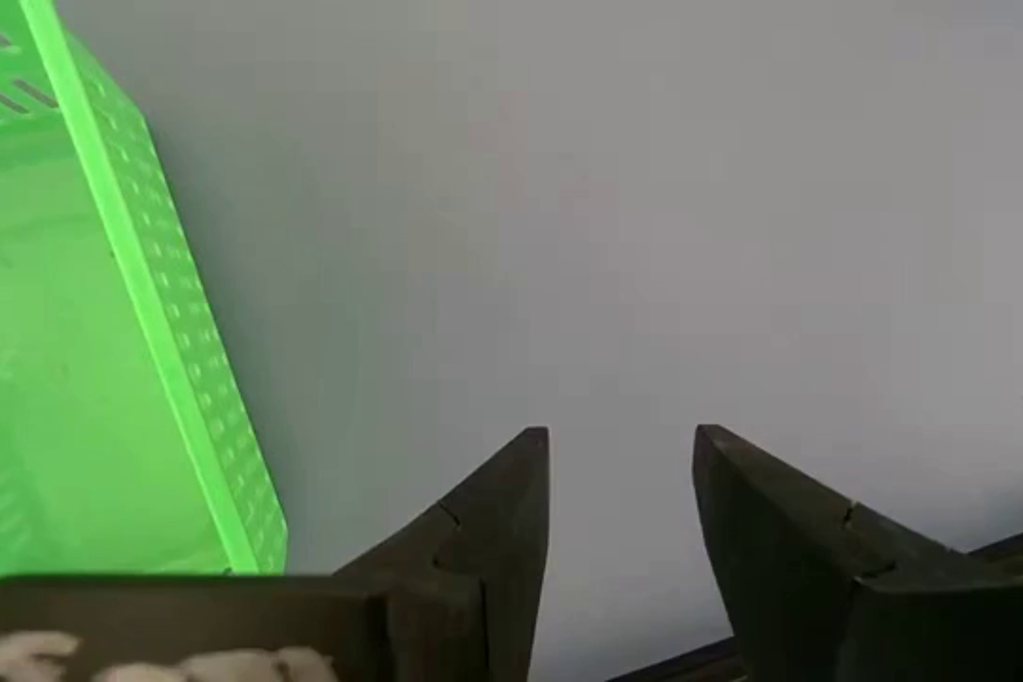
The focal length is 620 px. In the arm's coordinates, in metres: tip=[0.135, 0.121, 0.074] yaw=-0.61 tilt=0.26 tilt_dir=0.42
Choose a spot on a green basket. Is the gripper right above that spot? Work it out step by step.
Green basket: pixel (110, 474)
Spot straight below the gripper: (566, 376)
Gap right in the picture ≈ -0.119 m
Gap up in the picture ≈ -0.021 m
Picture right, in the arm's axes = (cos(yaw), sin(yaw)) = (cos(-0.61), sin(-0.61)) = (0.820, -0.573)
Picture up, in the arm's axes = (-sin(yaw), cos(yaw)) = (0.573, 0.820)
Move = gap right × picture right + gap up × picture up = -0.119 × (0.820, -0.573) + (-0.021) × (0.573, 0.820) = (-0.110, 0.051) m
Target = tip + move = (0.135, 0.121) + (-0.110, 0.051) = (0.025, 0.172) m
Distance to move = √((-0.110)² + 0.051²) = 0.121 m
Lined up (within 0.02 m)? 0.121 ≥ 0.02, so no
